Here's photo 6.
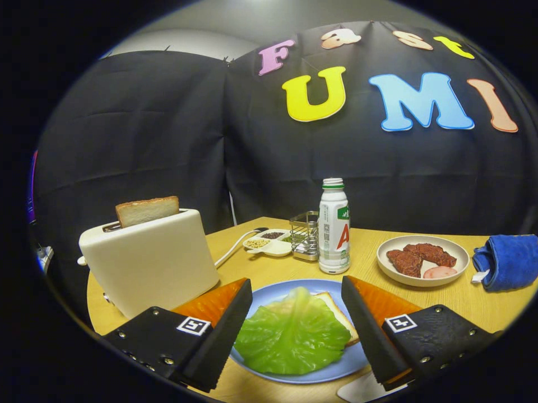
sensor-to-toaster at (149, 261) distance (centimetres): 20.5
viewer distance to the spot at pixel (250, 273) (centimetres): 36.2
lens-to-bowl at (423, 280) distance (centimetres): 18.1
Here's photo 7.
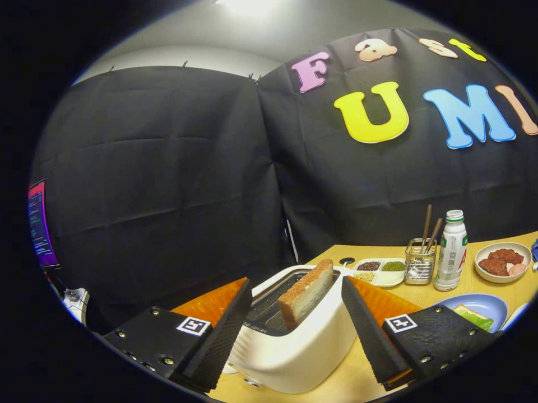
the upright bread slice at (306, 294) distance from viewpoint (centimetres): 15.1
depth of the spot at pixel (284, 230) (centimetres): 104.5
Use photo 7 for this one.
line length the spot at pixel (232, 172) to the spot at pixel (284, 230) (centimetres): 47.2
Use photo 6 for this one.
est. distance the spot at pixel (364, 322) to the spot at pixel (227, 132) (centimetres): 116.6
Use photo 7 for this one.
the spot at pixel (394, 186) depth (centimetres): 58.3
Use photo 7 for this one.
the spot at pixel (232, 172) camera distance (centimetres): 91.1
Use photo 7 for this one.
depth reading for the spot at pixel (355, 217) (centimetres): 73.1
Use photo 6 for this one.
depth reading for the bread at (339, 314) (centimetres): 16.5
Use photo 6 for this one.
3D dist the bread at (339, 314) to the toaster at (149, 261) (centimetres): 26.0
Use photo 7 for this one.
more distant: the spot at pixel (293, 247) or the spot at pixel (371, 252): spot at pixel (293, 247)
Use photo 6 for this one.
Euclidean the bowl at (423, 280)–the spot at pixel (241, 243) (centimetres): 48.0
